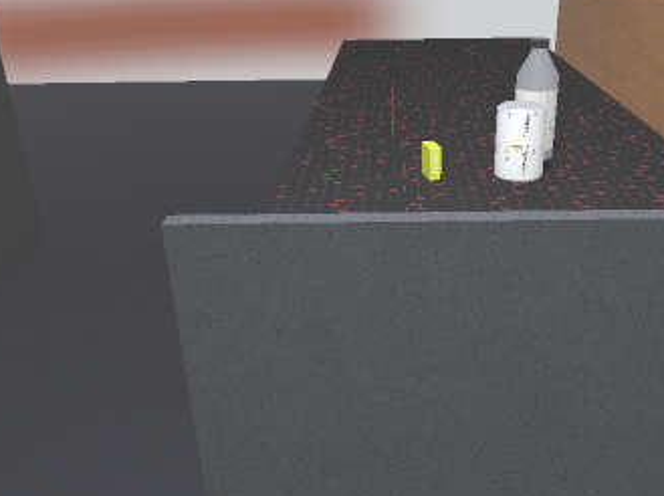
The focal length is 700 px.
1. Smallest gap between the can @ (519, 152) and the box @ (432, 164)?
Around 3.4 inches
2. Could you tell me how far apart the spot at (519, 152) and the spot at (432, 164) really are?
Around 5.1 inches
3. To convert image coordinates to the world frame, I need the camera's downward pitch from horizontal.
Around 24°
